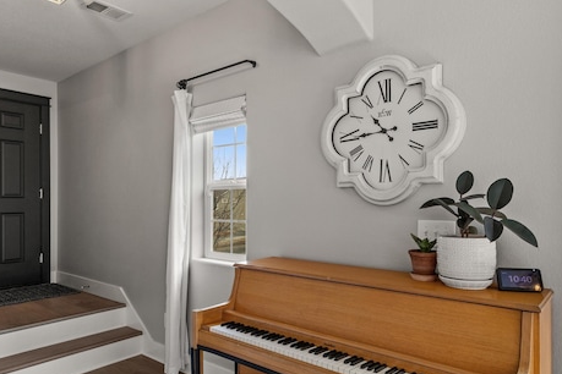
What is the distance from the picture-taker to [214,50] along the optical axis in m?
3.02

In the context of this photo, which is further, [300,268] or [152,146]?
[152,146]

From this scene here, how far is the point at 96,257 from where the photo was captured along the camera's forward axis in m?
4.11

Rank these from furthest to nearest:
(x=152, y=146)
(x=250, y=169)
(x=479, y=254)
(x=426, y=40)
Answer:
(x=152, y=146) → (x=250, y=169) → (x=426, y=40) → (x=479, y=254)

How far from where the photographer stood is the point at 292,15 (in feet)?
7.27

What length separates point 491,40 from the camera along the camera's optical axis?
6.09 feet

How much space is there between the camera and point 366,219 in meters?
2.19

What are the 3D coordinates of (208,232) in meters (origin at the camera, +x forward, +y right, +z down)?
(3.21, -0.58, 0.37)

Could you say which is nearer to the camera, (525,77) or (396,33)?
(525,77)

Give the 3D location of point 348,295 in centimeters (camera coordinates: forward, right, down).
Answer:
(180, 30, 49)

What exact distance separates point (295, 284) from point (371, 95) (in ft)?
3.47

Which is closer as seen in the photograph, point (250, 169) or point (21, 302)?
point (250, 169)

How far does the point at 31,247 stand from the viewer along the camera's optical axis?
14.7 feet

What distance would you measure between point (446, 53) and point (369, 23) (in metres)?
0.45

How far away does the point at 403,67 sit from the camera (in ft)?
6.75

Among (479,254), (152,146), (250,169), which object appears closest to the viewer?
(479,254)

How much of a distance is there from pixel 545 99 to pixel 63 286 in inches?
184

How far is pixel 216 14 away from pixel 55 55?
1.86 meters

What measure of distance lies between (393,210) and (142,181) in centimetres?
235

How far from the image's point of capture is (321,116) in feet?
7.88

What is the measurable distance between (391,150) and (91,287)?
346cm

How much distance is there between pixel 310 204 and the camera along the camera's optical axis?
2437 millimetres

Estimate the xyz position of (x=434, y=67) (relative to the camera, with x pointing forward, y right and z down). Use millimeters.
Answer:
(1970, 724, -561)
